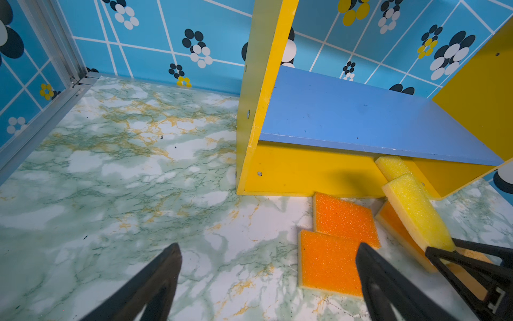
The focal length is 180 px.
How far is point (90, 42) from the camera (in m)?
0.424
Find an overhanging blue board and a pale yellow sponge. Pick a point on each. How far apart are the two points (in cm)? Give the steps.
Overhanging blue board: pixel (323, 110), depth ≈ 29.8 cm
Pale yellow sponge: pixel (423, 222), depth ≈ 26.3 cm
Offset across the image ≈ 21.0 cm
Depth offset = 29.8 - 26.3 = 3.5 cm
Total distance = sqrt(offset across the image^2 + depth offset^2) = sqrt(21.0^2 + 3.5^2) = 21.3 cm
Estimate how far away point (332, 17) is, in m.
0.463
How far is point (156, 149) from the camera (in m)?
0.340
